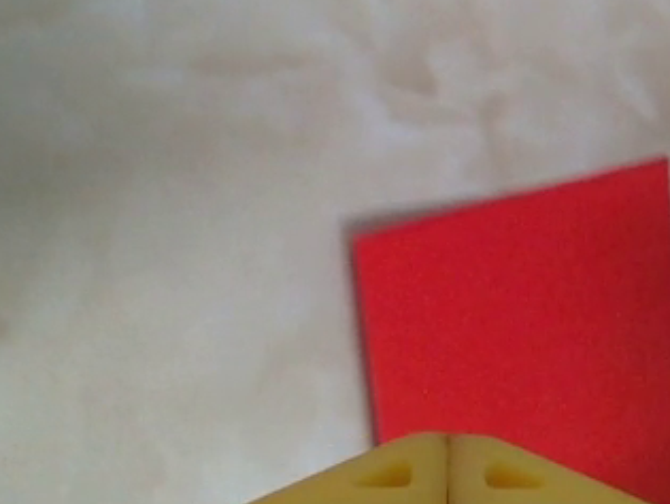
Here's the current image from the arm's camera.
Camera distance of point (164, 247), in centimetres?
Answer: 14.0 centimetres
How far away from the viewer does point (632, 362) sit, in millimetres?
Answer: 202 millimetres
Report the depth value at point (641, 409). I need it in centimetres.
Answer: 20.5 centimetres
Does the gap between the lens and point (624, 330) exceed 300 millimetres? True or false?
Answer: False
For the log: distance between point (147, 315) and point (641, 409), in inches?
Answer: 5.0 inches
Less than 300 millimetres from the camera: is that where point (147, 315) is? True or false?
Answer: True
